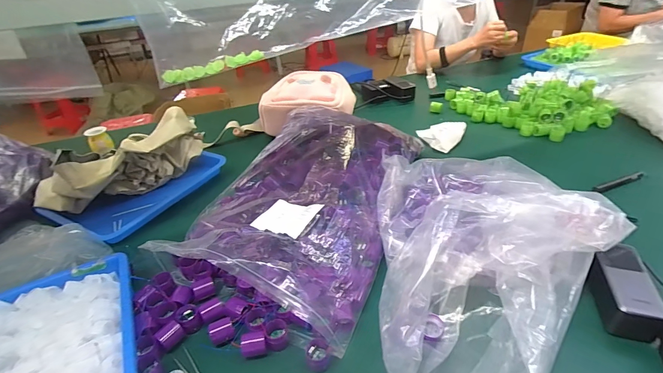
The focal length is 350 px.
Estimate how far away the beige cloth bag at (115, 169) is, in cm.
79.6
